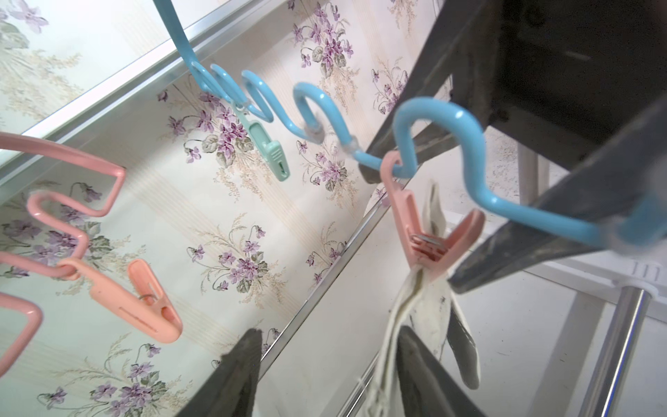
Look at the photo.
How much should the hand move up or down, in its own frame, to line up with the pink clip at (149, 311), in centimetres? 3.6 down
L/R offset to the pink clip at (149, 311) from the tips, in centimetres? 11.4 left
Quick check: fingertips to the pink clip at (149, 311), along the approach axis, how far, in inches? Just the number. 1.6
